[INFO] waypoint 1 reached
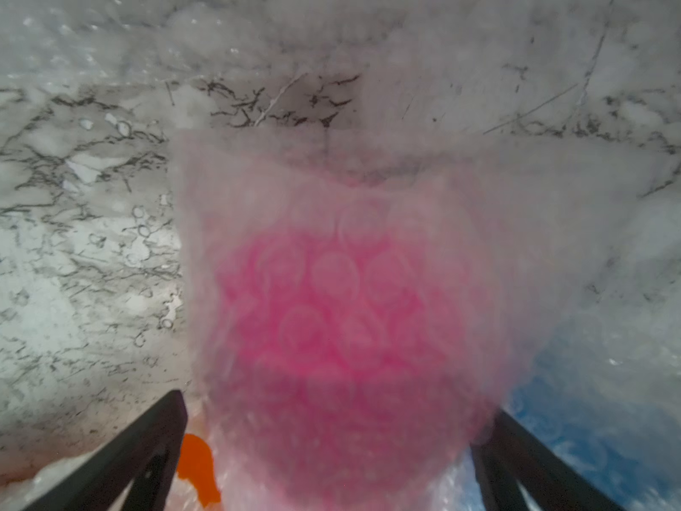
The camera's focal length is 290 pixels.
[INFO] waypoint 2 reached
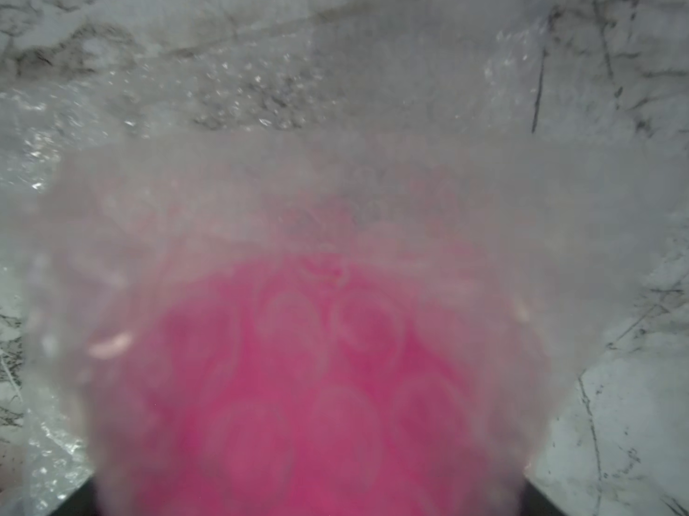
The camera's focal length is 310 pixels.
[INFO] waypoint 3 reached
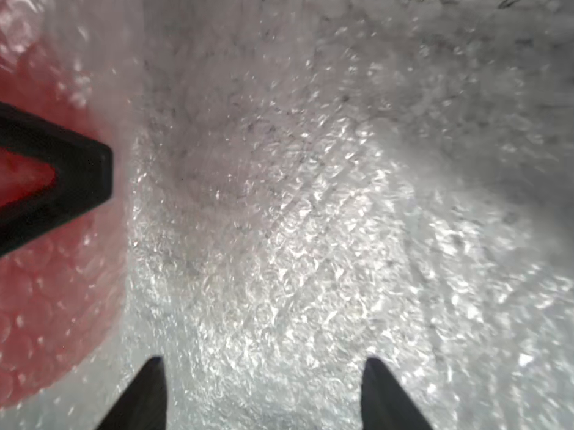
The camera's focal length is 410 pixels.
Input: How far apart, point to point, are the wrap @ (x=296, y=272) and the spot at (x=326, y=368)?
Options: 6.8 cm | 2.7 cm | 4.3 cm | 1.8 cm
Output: 4.3 cm
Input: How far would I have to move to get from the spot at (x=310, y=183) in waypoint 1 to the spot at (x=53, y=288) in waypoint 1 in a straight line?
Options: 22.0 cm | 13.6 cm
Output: 13.6 cm
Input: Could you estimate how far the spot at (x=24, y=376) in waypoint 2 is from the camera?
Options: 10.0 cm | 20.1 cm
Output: 20.1 cm
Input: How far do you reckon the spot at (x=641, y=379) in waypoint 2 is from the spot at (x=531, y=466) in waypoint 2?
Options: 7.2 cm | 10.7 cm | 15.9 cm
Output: 7.2 cm
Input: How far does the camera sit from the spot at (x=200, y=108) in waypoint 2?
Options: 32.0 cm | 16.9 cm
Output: 16.9 cm
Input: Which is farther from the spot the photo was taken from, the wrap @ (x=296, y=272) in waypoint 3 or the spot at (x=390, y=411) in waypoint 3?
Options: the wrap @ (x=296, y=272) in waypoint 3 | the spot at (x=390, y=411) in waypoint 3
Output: the wrap @ (x=296, y=272) in waypoint 3
